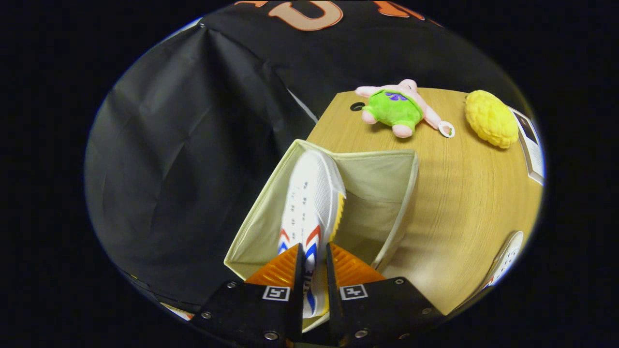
What is the true 3D distance from the point at 384,223 to the point at 239,83 (millimetres)? Roughly is fine.
945 mm

Estimate the distance that separates the point at 255,179 and the point at 262,108. I need it in millimetres. Roughly is fine.
457 mm

What's the spatial distance between the point at 427,132 and the point at 427,167 (millimetres)? Roughly is fine.
121 mm

Compare the depth of the point at 427,167 and the point at 262,108. Which is farther?
The point at 262,108

Give me the range from the camera to the point at 255,179. I need it in millimetres. Roughly is fine.
838 mm

Distance of the point at 384,223 from the lens (millimetres)? Roughly is fine.
296 mm

The point at 181,203 or the point at 427,132, farther from camera?
The point at 181,203

What's the distance to the point at 239,83 from the camera position (millimetres)? Roughly is fine.
631 mm

